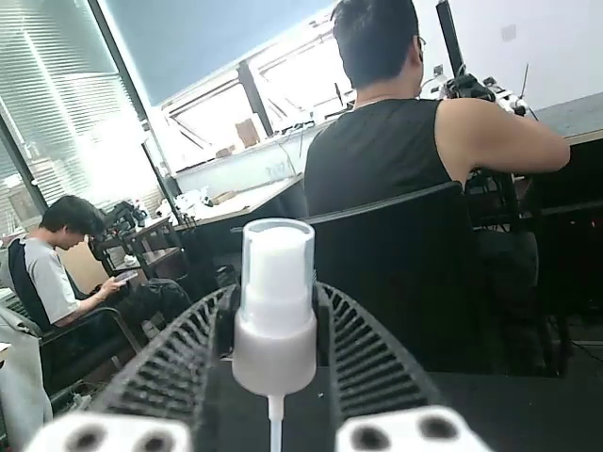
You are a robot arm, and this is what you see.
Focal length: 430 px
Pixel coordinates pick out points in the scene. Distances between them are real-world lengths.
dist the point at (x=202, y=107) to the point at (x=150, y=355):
2.77 meters.
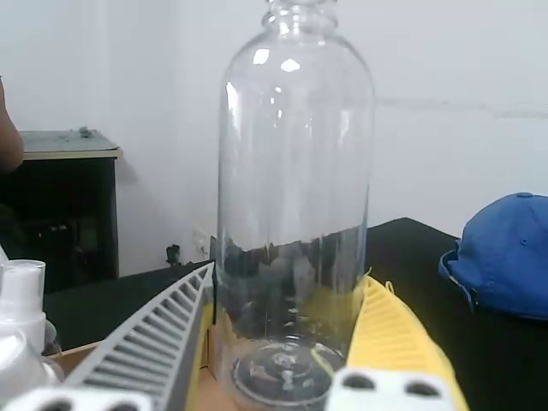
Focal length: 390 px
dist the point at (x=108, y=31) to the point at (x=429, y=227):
1.66 meters.
